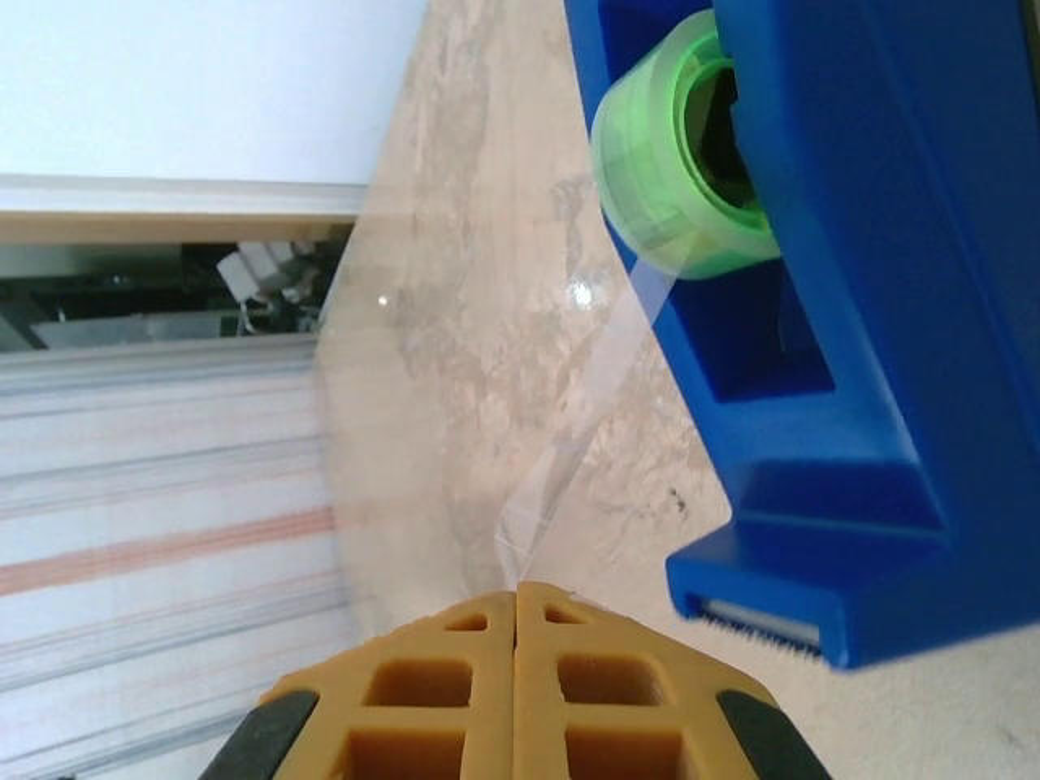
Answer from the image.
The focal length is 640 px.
The translucent green roll at (675, 147), length end to end? A rough figure will do.
I'd say 4 centimeters.

How far is the translucent green roll at (675, 147) from where the picture was taken? A rough figure will do.
Approximately 10 centimeters.

In this image, is the translucent green roll at (675, 147) narrower than 5 centimeters?
Yes

